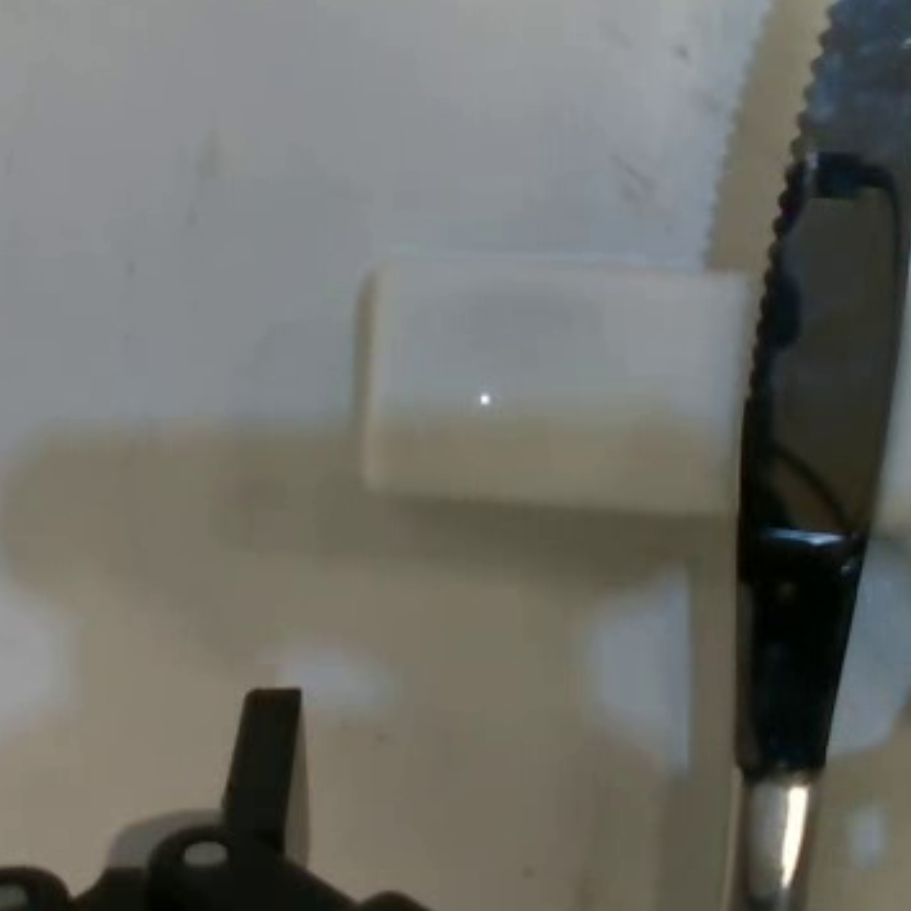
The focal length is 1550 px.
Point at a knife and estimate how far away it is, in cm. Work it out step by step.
Location: (817, 431)
Opposite edges: (751, 395), (888, 414)
Size in the image = sqrt((888 - 751)**2 + (414 - 395)**2) = 138 px
Actual size ~ 1.7 cm
Distance = focal length * actual size / size in the image = 1550 * 1.7 / 138 = 19.1 cm
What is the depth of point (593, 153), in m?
0.214
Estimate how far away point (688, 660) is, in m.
0.216
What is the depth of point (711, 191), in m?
0.212
